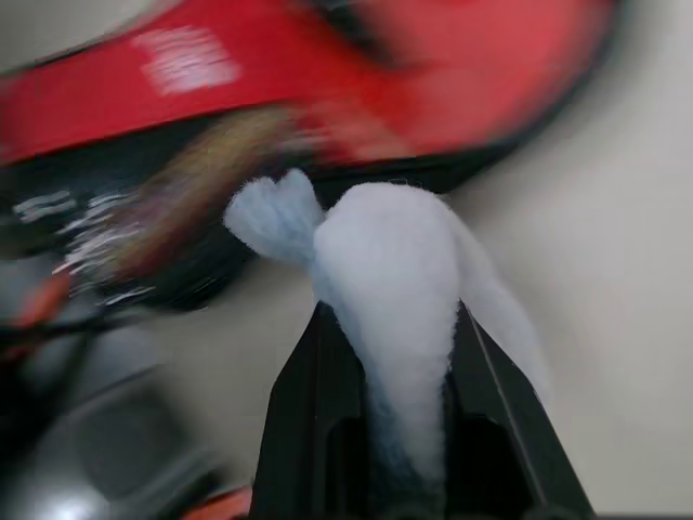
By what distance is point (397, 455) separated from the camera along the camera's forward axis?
0.062 meters

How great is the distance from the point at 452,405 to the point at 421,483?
0.043 ft

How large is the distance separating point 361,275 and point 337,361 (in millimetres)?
13

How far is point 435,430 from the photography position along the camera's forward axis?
0.061 m

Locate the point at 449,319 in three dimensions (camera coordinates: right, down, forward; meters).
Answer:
(0.017, 0.009, 0.066)

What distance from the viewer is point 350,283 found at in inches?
2.63

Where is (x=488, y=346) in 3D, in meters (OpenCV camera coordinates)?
(0.023, 0.013, 0.065)

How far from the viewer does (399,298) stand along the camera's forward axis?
0.211ft

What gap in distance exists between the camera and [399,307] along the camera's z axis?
2.51 inches

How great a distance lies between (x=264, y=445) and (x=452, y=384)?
1.07 inches

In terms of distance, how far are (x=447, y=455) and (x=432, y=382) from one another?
0.035ft

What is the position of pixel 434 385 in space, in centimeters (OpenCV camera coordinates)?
(1.4, 1.8, 6.1)

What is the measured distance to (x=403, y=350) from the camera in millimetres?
62

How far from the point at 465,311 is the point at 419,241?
0.046 feet

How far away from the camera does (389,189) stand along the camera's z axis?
80mm

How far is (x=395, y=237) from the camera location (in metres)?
0.069

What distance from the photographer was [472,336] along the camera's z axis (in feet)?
0.216
